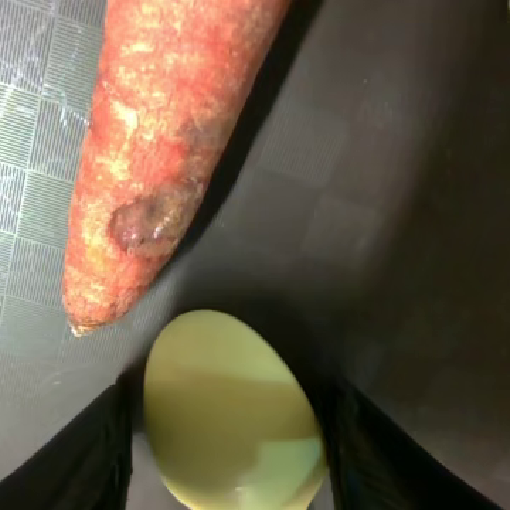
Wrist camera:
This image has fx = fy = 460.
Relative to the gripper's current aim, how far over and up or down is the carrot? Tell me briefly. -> 0.1 inches left and 2.8 inches up.
